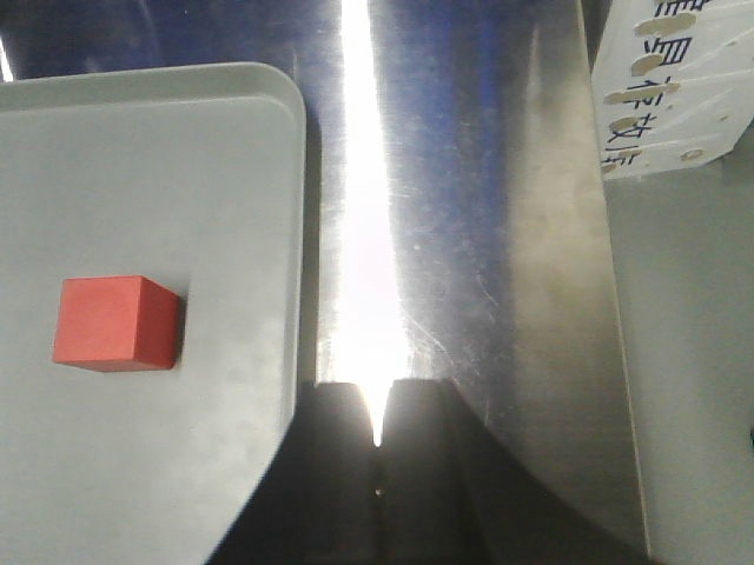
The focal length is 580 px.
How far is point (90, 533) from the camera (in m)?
0.26
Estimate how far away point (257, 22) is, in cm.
32.6
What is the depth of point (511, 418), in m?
0.25
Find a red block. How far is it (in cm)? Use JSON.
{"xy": [116, 320], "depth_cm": 24.1}
